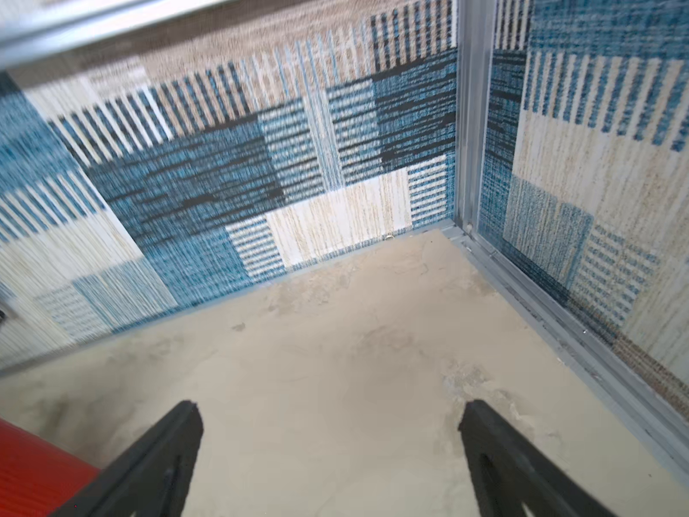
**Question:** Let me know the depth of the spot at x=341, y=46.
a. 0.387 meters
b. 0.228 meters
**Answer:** a

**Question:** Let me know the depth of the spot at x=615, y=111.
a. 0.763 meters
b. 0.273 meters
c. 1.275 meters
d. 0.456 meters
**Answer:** b

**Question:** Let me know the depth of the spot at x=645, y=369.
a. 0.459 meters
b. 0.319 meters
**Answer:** b

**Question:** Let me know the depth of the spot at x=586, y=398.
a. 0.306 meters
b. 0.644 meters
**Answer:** a

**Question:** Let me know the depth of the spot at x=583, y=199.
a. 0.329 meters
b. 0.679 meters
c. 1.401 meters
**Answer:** a

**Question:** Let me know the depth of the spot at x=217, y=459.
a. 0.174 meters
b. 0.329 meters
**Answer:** b

